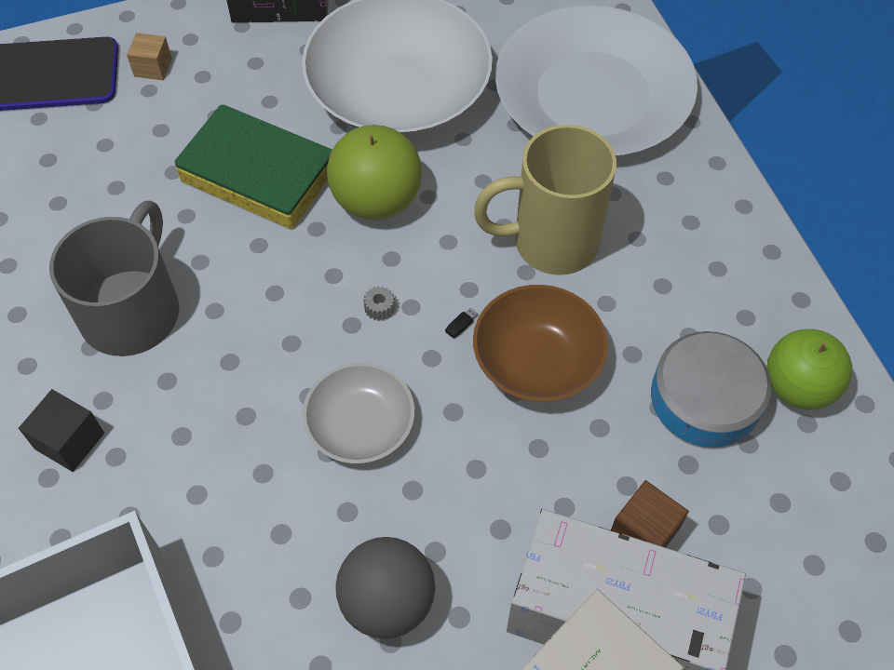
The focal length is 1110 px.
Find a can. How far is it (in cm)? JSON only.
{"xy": [711, 389], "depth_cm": 81.7}
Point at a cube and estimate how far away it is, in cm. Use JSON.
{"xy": [149, 56], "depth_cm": 99.3}
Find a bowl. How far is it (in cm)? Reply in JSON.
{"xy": [397, 63], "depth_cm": 102.2}
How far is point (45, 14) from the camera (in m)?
2.00
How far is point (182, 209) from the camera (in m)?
0.94
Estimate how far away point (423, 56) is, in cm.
102.6
